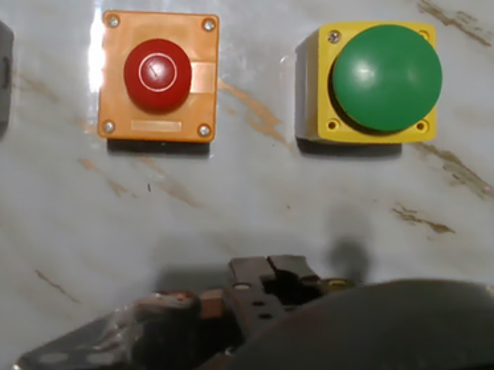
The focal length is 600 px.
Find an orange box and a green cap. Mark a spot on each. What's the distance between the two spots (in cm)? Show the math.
Orange box: at (160, 88), depth: about 34.1 cm
Green cap: at (387, 68), depth: about 34.1 cm
Offset in the image plane: about 12.9 cm
Depth offset = 34.1 - 34.1 = 0.0 cm
Straight-line distance = sqrt(offset in the image plane^2 + depth offset^2) = sqrt(12.9^2 + 0.0^2) = 12.9 cm
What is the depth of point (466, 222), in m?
0.426
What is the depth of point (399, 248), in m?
0.425
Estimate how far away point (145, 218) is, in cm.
42.6
